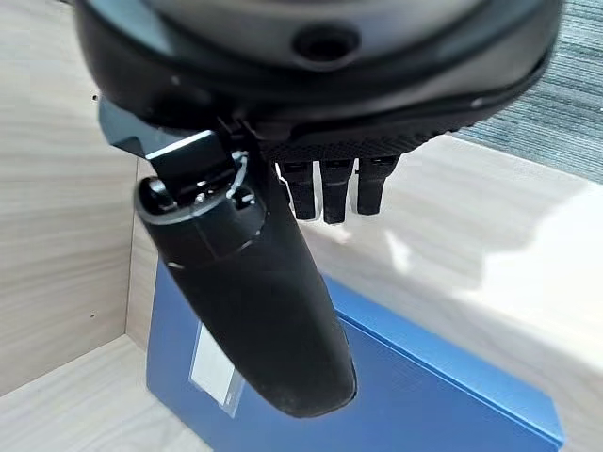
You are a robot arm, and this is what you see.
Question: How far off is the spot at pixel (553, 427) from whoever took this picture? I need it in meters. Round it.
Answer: about 0.15 meters

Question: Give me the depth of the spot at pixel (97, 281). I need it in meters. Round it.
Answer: about 0.33 meters

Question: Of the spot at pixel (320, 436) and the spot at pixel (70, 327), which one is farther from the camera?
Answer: the spot at pixel (70, 327)

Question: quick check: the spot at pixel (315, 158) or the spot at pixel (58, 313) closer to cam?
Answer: the spot at pixel (315, 158)

